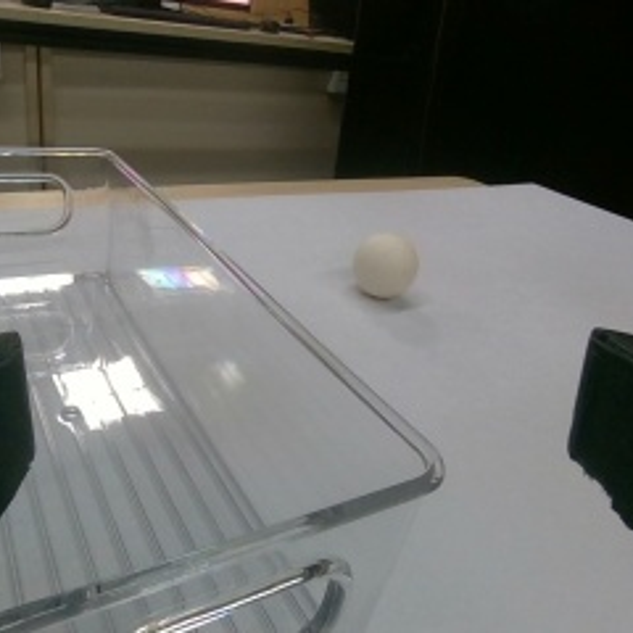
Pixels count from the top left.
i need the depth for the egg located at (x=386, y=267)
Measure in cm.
Depth: 33.8 cm.
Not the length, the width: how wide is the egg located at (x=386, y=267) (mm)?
About 37 mm.
